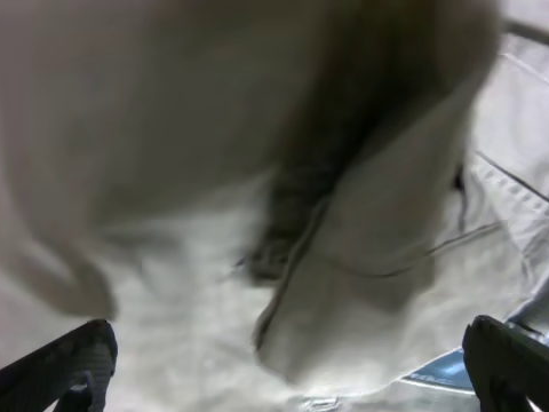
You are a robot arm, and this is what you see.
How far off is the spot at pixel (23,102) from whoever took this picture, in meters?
0.129
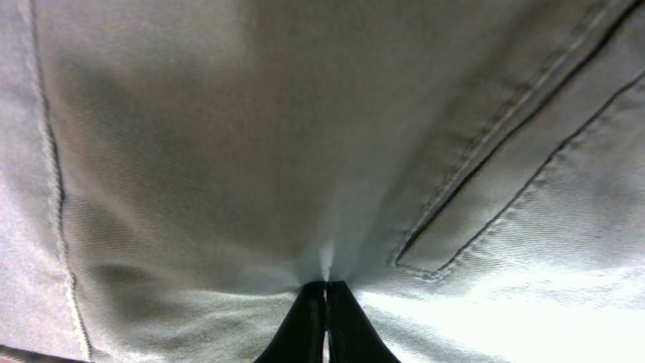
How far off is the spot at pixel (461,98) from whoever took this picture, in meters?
0.072
